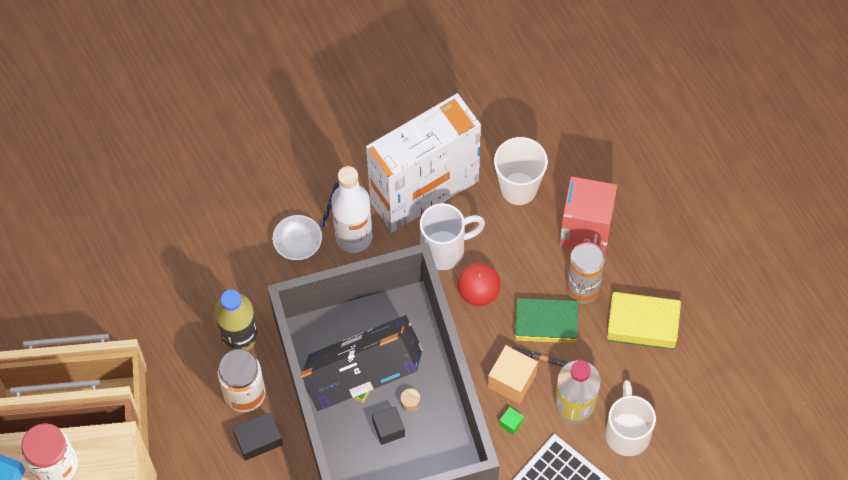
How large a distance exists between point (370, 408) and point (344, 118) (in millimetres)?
513

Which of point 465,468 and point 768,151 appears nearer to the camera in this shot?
point 465,468

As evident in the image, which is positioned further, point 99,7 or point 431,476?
point 99,7

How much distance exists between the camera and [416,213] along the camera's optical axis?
3.518m

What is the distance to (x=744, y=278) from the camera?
3486 mm

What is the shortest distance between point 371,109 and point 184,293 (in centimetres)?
44.5

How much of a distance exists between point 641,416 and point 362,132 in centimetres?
67.0

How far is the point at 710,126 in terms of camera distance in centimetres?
359.6

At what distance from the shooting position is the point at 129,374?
340.7 cm

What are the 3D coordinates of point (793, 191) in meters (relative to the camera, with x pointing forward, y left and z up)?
(3.547, -0.605, 0.079)

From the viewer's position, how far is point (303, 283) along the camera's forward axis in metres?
3.361

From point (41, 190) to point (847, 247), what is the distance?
131.9 centimetres

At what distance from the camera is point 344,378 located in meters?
3.293

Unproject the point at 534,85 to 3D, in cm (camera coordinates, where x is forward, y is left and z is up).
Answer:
(363.0, -18.5, 25.9)

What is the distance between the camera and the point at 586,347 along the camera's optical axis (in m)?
3.442

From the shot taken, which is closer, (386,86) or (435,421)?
(435,421)

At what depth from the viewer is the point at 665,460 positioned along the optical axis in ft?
11.041
